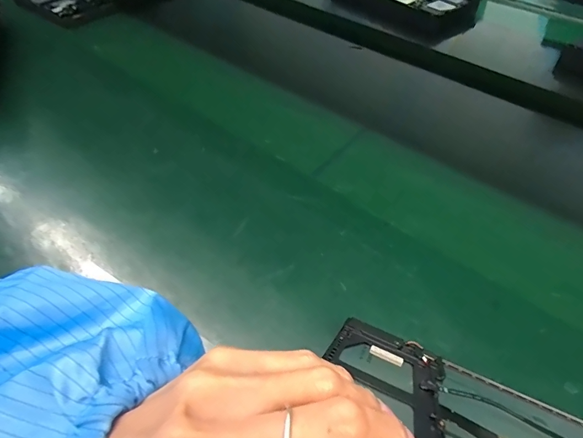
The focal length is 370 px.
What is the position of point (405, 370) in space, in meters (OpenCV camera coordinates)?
(0.066, 0.088, 0.201)

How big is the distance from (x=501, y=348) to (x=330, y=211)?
0.18 meters

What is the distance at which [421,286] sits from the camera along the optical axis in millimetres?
286

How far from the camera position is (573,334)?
0.25 metres

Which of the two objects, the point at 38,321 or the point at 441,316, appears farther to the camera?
the point at 441,316

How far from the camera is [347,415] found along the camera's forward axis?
0.10 meters

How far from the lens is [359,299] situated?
28.7 centimetres

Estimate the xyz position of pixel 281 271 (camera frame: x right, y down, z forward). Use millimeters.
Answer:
(-6, 45, 308)

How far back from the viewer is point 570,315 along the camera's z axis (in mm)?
266

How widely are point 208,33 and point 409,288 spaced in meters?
0.85

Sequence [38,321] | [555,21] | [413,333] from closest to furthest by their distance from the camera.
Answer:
[38,321] < [413,333] < [555,21]

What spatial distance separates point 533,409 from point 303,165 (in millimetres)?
298

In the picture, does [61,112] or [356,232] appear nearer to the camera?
[356,232]

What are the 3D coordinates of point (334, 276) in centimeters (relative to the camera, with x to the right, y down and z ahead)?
(3.8, 4.9, 30.1)

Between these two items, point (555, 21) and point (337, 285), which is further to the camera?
point (555, 21)

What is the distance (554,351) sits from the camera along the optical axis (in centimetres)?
24.5

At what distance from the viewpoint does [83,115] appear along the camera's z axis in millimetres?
735

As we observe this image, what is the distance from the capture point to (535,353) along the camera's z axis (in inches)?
9.63

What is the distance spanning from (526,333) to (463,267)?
6.9 centimetres

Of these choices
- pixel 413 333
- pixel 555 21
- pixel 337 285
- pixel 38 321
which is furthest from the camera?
pixel 555 21

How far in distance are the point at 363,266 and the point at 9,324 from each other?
0.738 ft

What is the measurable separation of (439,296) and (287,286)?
0.12 metres

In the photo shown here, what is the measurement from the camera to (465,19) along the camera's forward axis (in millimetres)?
652
